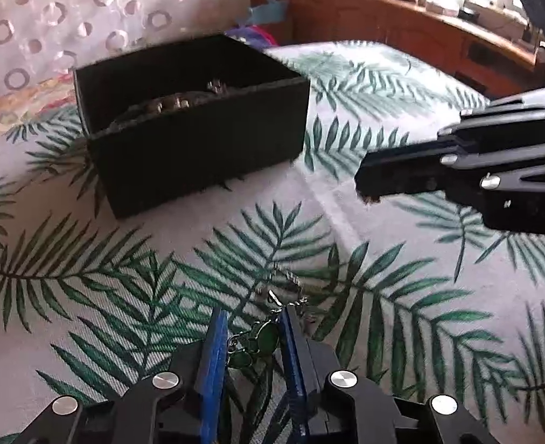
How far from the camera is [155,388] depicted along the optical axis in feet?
0.233

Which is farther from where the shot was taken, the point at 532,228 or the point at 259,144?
the point at 259,144

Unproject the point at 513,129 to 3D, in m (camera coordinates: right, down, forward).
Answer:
(0.119, -0.046, 0.127)

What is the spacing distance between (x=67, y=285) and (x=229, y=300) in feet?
0.276

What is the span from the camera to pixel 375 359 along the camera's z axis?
12.6 centimetres

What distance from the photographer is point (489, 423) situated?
10.2 cm

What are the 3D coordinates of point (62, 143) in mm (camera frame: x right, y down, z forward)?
(-173, -67, 230)

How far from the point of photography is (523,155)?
99mm

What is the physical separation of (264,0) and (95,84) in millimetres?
2065

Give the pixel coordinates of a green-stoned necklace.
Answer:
[263, 336]

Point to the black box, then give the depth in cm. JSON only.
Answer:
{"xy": [196, 120], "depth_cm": 15.6}

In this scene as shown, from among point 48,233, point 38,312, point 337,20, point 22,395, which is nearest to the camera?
point 22,395

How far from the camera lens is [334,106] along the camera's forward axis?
0.273 metres

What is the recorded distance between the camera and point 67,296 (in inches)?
5.42

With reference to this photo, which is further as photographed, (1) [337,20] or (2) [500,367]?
(1) [337,20]

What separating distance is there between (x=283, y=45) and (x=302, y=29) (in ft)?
0.483

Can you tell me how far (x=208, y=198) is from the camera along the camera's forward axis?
0.187m

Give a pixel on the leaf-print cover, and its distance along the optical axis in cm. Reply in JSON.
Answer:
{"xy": [40, 244], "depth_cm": 15.8}

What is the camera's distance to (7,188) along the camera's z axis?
0.192m

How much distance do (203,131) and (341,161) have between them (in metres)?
0.096
